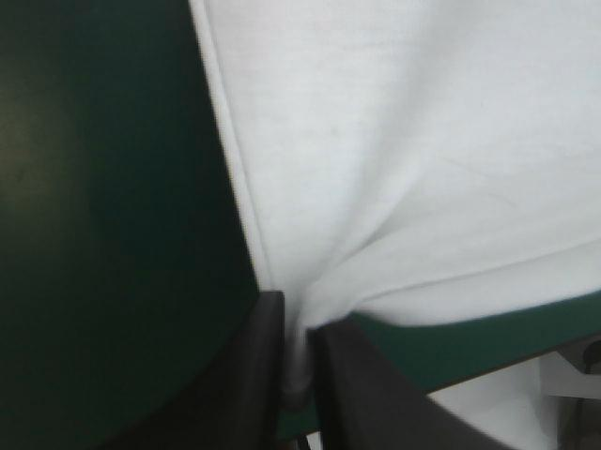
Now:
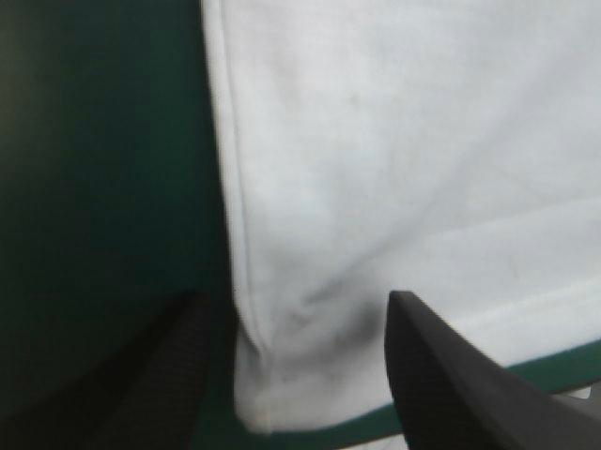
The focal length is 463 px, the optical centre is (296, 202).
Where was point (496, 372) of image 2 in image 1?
on the gripper
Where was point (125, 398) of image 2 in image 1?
on the gripper
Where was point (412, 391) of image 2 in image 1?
on the gripper
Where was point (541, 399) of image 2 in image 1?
on the gripper
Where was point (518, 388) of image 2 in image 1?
on the gripper
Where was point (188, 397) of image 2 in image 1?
on the gripper
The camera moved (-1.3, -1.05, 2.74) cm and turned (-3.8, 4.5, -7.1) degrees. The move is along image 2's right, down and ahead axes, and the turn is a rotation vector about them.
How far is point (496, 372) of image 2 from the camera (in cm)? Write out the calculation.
In image 1: it moves with the camera, so can't triangulate
Estimated depth ≈ 8.0 cm
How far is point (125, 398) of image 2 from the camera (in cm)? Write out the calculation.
In image 1: it moves with the camera, so can't triangulate
Estimated depth ≈ 7.1 cm
